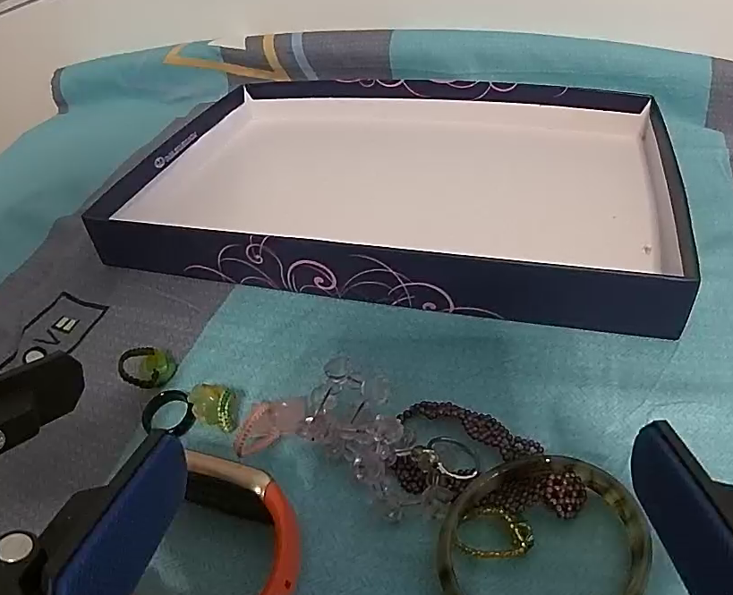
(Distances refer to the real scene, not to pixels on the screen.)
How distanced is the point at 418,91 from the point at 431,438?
25.5cm

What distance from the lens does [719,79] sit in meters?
0.322

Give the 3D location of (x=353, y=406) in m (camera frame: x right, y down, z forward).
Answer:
(-0.005, 0.039, 0.195)

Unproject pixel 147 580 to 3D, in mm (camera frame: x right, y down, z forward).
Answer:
(-72, 91, 151)

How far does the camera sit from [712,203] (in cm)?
25.7

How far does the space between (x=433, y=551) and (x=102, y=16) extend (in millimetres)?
621

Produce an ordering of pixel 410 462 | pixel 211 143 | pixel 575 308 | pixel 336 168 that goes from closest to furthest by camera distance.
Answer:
1. pixel 410 462
2. pixel 575 308
3. pixel 336 168
4. pixel 211 143

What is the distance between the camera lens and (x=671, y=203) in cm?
23.3

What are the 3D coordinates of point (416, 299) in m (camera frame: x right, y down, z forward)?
(0.021, 0.001, 0.225)

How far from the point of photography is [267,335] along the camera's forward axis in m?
0.230

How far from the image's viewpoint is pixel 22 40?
574mm

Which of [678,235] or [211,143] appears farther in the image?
[211,143]

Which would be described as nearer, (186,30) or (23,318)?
(23,318)

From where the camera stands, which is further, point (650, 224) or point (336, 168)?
point (336, 168)

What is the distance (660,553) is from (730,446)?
5.0 cm

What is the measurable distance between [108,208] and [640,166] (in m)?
0.312

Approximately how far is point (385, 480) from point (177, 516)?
0.236ft

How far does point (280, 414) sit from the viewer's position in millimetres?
195

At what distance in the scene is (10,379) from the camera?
0.122 meters

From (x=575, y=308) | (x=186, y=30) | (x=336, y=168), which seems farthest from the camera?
(x=186, y=30)

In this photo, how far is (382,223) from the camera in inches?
10.93

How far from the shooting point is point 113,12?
501 mm

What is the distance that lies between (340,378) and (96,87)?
1.707 ft
